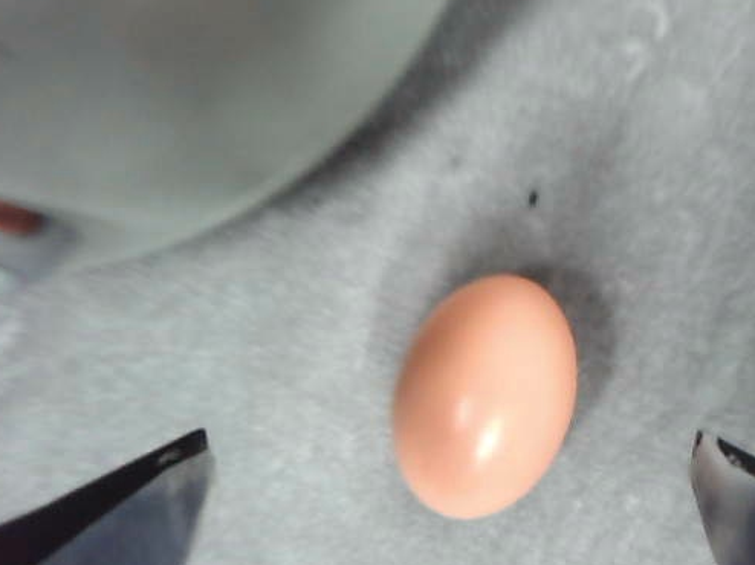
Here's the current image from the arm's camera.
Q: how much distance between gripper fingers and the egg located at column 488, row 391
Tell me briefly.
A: Looks like 28 millimetres.
